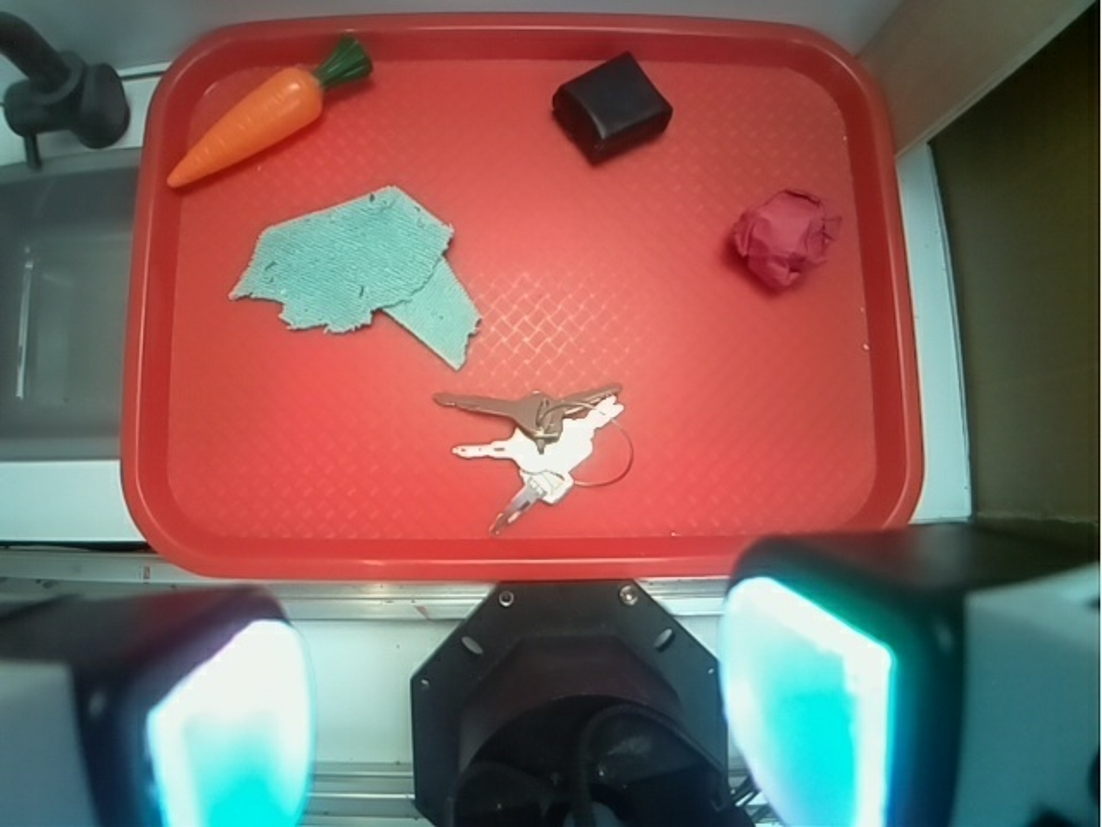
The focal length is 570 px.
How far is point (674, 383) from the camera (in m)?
0.30
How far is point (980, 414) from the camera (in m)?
0.30
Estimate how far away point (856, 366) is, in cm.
30.2
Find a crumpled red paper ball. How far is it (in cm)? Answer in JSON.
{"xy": [786, 238], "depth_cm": 28.3}
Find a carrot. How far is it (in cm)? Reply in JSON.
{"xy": [259, 116], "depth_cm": 28.0}
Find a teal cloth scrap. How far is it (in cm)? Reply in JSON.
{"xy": [355, 271], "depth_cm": 28.8}
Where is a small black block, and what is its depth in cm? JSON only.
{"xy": [613, 105], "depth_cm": 28.6}
